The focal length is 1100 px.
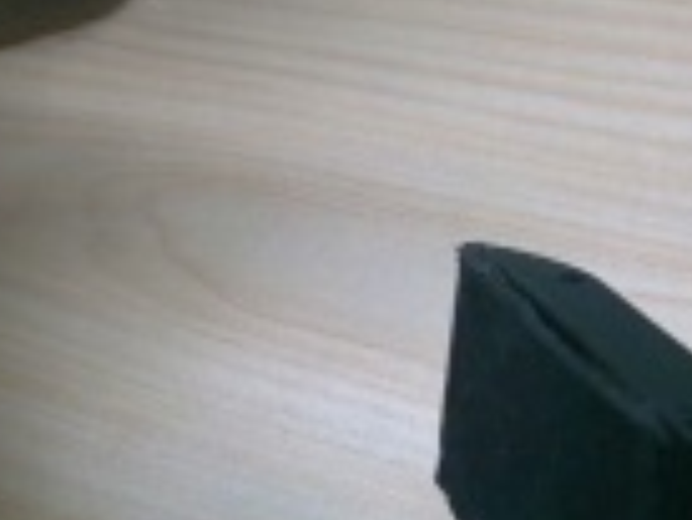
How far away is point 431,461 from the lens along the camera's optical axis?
19.6cm

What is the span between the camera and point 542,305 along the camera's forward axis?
92mm

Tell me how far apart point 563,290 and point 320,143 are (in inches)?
5.73

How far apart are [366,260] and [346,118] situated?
1.47 inches

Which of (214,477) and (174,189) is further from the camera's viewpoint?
(174,189)

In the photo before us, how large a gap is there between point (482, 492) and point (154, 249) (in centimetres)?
13.2

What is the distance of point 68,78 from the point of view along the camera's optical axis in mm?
245

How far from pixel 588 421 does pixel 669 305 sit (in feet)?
0.462

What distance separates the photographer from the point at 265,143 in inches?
9.28

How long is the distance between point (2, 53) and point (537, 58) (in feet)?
0.397

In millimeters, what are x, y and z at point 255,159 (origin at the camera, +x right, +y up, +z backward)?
(-20, 21, -233)

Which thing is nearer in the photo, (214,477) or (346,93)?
(214,477)

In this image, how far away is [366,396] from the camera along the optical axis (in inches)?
7.97

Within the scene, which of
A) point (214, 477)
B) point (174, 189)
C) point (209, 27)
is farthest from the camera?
point (209, 27)

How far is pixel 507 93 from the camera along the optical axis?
0.811 feet

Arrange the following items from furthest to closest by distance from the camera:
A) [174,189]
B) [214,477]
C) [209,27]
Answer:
[209,27] > [174,189] > [214,477]

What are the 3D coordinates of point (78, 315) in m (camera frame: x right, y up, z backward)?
(-0.052, -0.011, -0.209)

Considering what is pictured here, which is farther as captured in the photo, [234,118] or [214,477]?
[234,118]

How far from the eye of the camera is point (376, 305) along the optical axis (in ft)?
0.700

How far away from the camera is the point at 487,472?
9.7cm

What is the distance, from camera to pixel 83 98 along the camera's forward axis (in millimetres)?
242

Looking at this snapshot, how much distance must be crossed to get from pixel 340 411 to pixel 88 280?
0.056 metres

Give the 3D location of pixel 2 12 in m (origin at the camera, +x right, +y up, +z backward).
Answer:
(-0.079, 0.057, -0.243)
